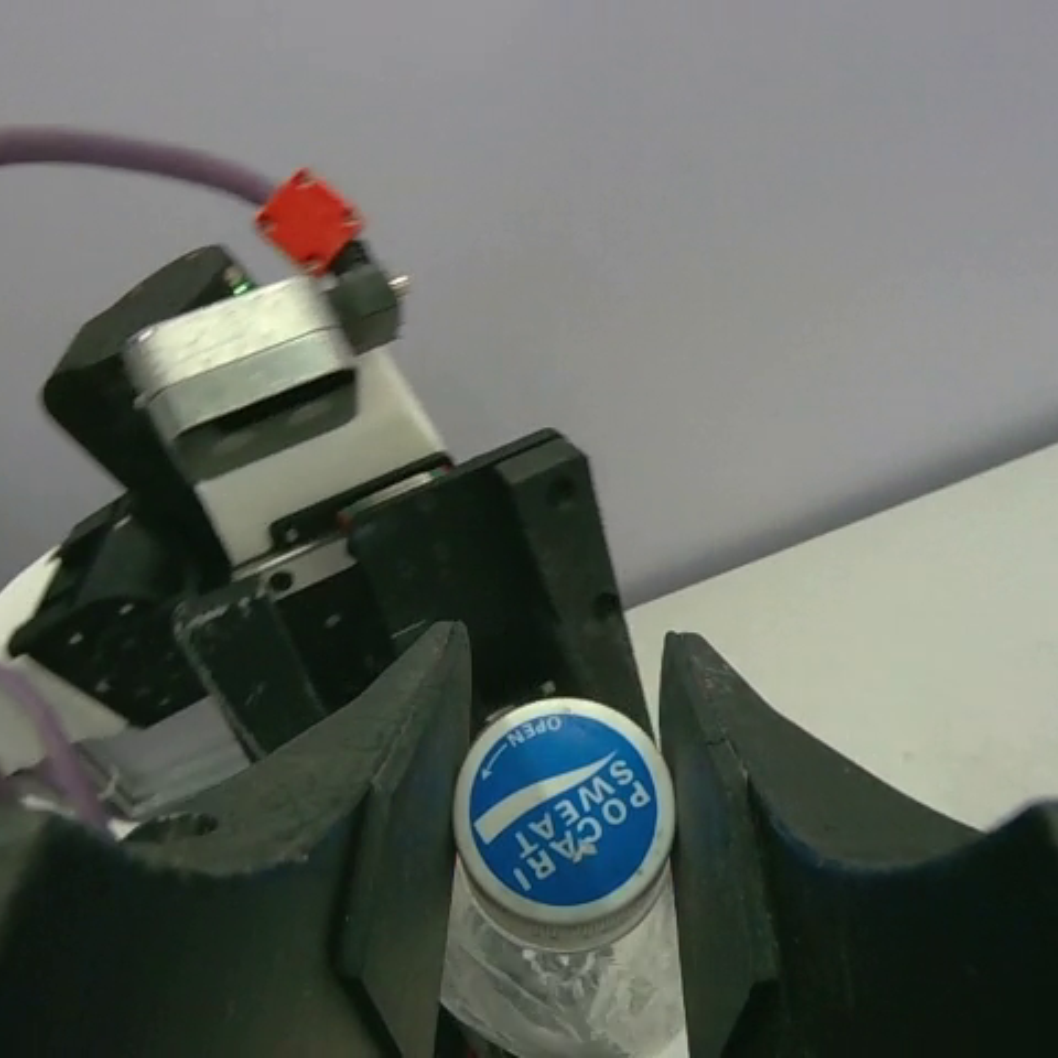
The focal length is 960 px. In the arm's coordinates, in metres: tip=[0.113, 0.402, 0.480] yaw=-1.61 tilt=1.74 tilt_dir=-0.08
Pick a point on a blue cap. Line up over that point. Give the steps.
Blue cap: pixel (560, 794)
Spot straight below the gripper: below the picture
Offset right in the picture ≈ 0.001 m
Offset up in the picture ≈ -0.030 m (measured in the arm's xy plane; from this camera angle, the point appears above the landing spot)
Picture right, in the arm's axes = (cos(yaw), sin(yaw)) = (cos(-1.61), sin(-1.61)) = (-0.039, -0.999)
Picture up, in the arm's axes = (-sin(yaw), cos(yaw)) = (0.999, -0.039)
Move = offset right × picture right + offset up × picture up = 0.001 × (-0.039, -0.999) + (-0.030) × (0.999, -0.039) = (-0.030, 0.000) m
Target = tip + move = (0.113, 0.402) + (-0.030, 0.000) = (0.083, 0.402) m
Length of the move = √((-0.030)² + 0.000²) = 0.030 m
Lined up already (within 0.02 m)? 0.030 ≥ 0.02, so no
